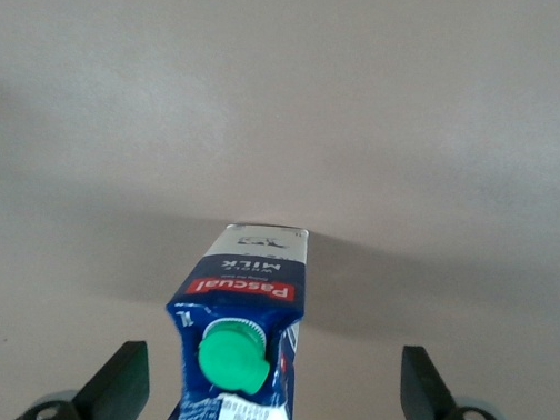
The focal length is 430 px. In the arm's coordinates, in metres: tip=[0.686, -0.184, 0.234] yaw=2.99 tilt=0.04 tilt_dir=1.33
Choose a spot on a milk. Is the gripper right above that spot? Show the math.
Milk: at (238, 335)
Spot straight below the gripper: (282, 317)
Offset right in the picture: about -0.021 m
Offset up in the picture: about -0.004 m
Picture right, in the arm's axes = (cos(yaw), sin(yaw)) = (cos(2.99), sin(2.99)) = (-0.989, 0.151)
Picture up, in the arm's axes = (-sin(yaw), cos(yaw)) = (-0.151, -0.989)
Move = offset right * picture right + offset up * picture up = -0.021 * (-0.989, 0.151) + (-0.004) * (-0.151, -0.989) = (0.021, 0.001) m
Goal = tip + move = (0.686, -0.184) + (0.021, 0.001) = (0.707, -0.183) m
Length of the move = sqrt(0.021^2 + 0.001^2) = 0.021 m
Lined up (within 0.02 m)? 0.021 >= 0.02, so no
